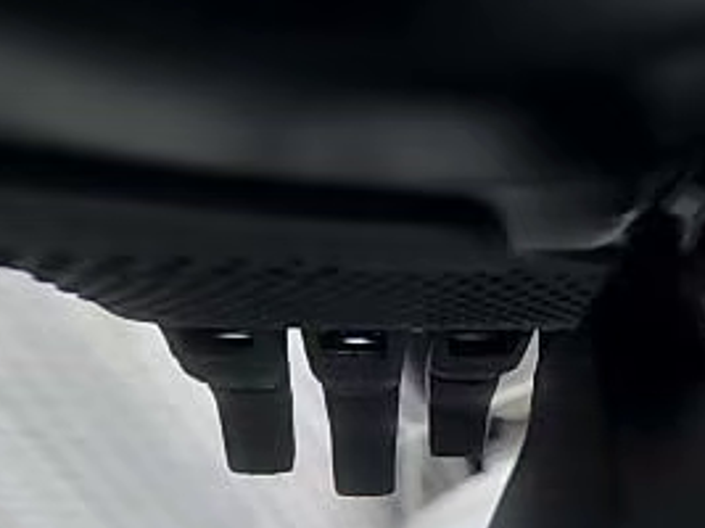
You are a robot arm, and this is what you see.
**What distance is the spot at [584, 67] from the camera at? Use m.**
0.051

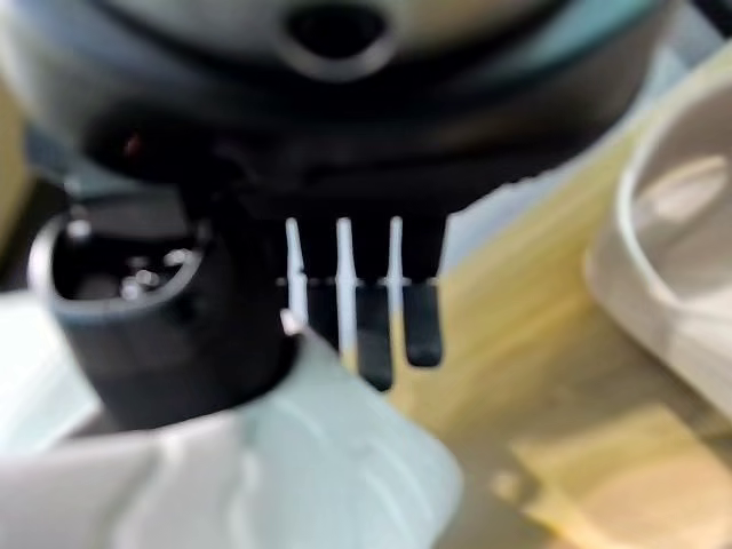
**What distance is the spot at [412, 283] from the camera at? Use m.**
0.139

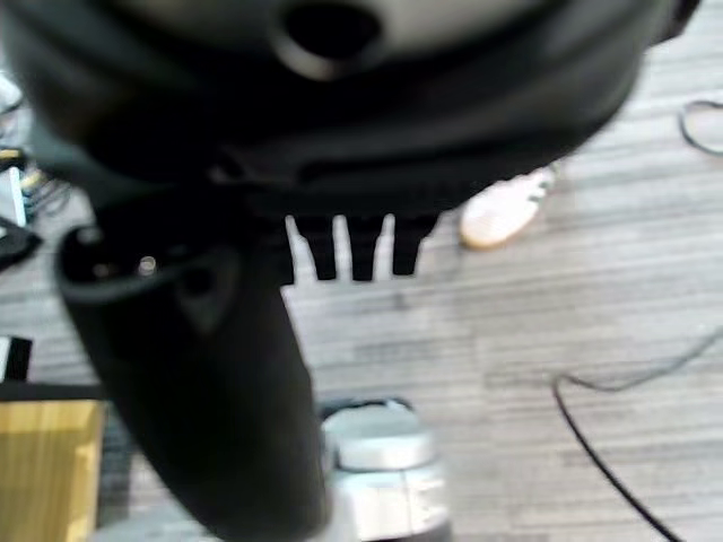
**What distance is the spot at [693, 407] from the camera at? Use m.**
0.482

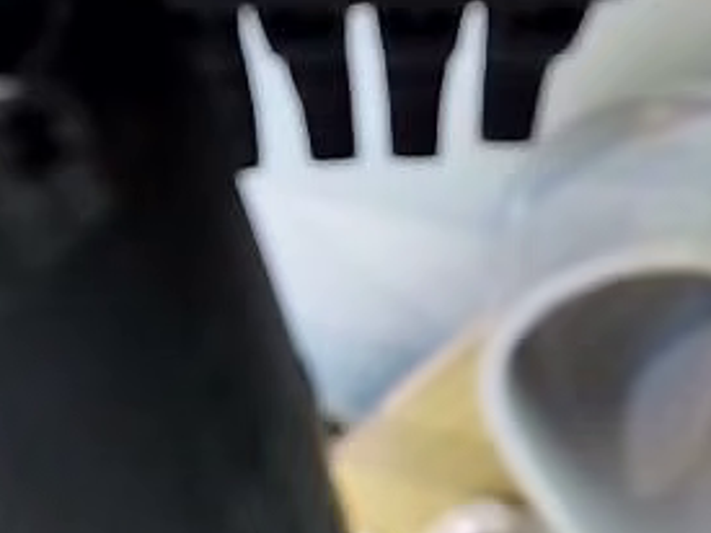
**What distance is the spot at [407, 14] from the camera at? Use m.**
0.137

